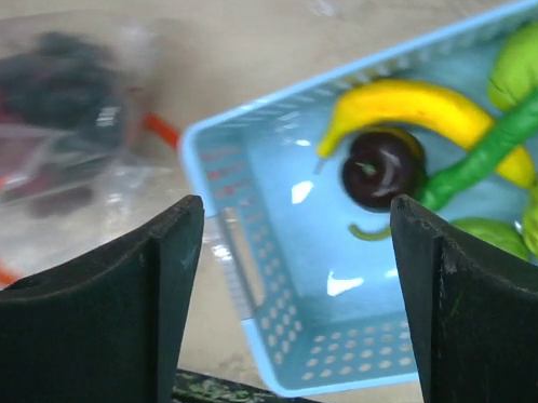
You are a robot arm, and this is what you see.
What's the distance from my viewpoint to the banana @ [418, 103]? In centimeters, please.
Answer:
29.8
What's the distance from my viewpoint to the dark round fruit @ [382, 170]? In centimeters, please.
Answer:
28.9
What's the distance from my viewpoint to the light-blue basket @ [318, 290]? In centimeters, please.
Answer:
37.5
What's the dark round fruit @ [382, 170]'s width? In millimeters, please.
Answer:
58
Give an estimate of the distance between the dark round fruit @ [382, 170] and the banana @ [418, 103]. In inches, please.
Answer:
2.2
